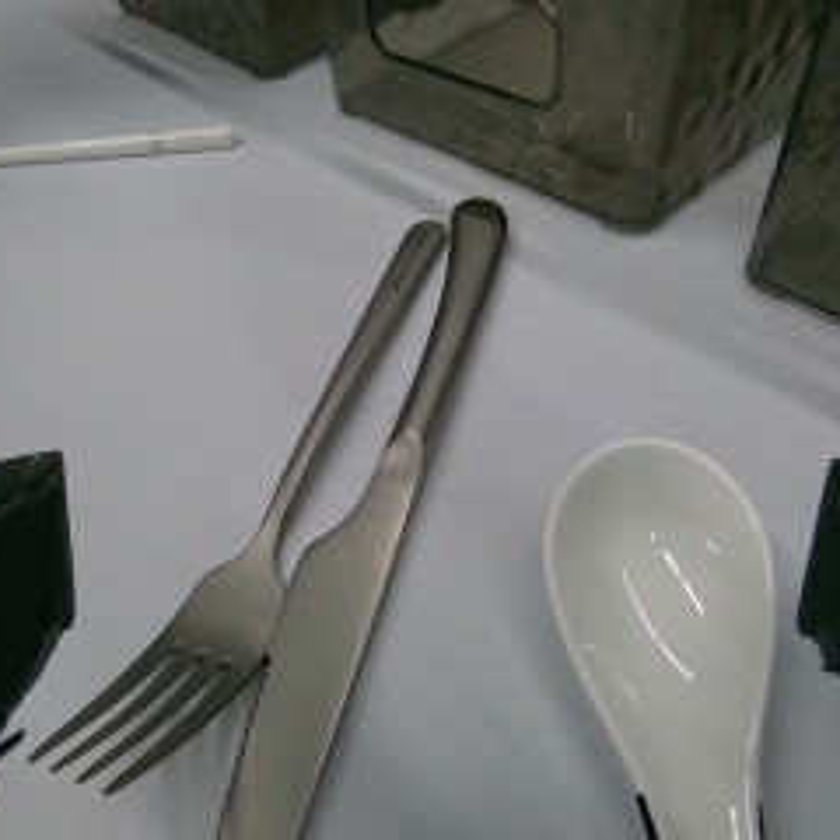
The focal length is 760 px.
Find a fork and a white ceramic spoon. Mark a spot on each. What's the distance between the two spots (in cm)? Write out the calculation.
Fork: at (218, 638), depth ≈ 16.0 cm
White ceramic spoon: at (670, 614), depth ≈ 14.3 cm
Offset in the image plane ≈ 8.8 cm
Depth offset = 16.0 - 14.3 = 1.7 cm
Distance = √(offset in the image plane² + depth offset²) = √(8.8² + 1.7²) = 9.0 cm
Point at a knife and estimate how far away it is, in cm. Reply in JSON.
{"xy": [351, 596], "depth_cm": 16.3}
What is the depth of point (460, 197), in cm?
25.9
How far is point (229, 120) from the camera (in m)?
0.321
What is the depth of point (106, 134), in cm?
32.9
